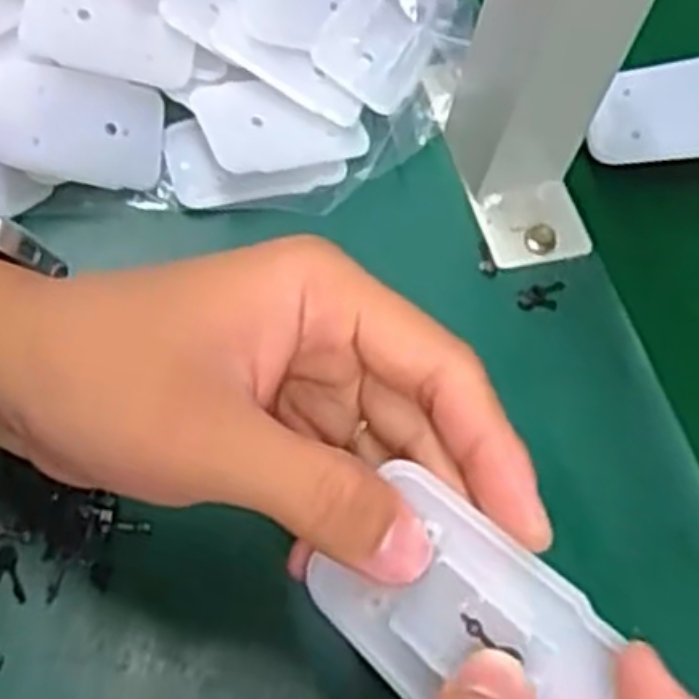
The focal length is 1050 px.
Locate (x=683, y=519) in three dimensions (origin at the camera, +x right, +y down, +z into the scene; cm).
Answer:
(10.8, 5.3, 36.7)

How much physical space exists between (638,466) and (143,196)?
20.2 cm

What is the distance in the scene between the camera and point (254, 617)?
1.122 feet

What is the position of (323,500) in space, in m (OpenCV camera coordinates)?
(-0.006, 0.032, 0.237)

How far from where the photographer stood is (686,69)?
421 millimetres

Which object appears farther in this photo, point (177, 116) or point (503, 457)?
point (177, 116)

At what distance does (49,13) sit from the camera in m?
0.382

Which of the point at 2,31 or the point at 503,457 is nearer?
the point at 503,457

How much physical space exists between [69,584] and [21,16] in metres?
0.208

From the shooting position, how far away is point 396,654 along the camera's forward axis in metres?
0.257

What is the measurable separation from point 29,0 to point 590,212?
0.764ft

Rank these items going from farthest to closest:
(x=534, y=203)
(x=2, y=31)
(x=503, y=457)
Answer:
(x=534, y=203), (x=2, y=31), (x=503, y=457)

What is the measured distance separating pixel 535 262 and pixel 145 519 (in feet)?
0.565

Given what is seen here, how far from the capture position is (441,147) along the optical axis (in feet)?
1.381

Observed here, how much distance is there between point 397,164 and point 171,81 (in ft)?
0.315

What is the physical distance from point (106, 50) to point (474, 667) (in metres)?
0.266

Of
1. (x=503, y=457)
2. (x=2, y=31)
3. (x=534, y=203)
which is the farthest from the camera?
(x=534, y=203)

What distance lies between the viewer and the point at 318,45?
41.6cm

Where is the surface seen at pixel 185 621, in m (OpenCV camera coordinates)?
(-0.052, 0.082, 0.340)

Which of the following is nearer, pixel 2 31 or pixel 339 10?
pixel 2 31

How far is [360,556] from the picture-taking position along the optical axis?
0.803 ft

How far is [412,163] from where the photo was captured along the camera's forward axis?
16.40 inches

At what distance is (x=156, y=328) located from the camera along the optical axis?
0.801 feet
